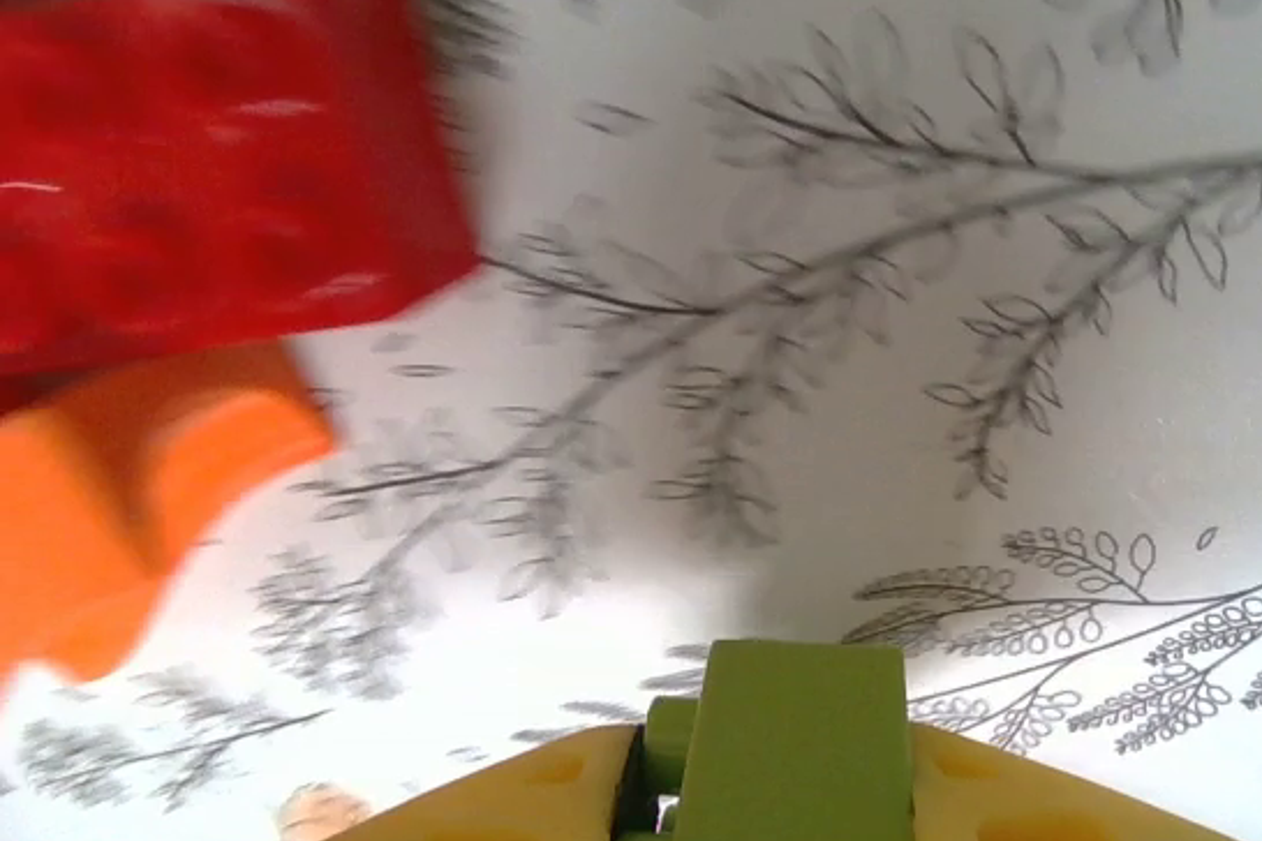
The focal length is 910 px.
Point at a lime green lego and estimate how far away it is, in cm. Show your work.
Position in the image: (787, 798)
Edges: (676, 812), (914, 812)
Size in the image = 914 - 676 = 238 px
Physical size ≈ 1.9 cm
Distance from the camera = focal length · physical size / size in the image = 910 · 1.9 / 238 = 7.3 cm
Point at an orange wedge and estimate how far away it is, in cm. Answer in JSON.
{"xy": [128, 497], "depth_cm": 8.2}
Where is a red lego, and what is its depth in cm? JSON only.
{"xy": [209, 151], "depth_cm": 7.8}
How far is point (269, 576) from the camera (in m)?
0.121
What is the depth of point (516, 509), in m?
0.111
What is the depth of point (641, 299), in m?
0.098
